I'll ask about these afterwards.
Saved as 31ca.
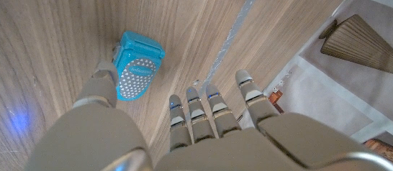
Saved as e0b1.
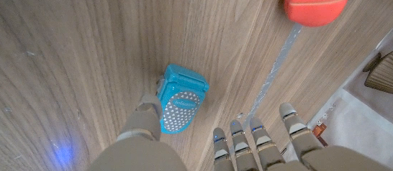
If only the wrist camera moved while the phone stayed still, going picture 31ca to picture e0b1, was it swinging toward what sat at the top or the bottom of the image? the top
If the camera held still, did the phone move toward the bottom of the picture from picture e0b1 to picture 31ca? no
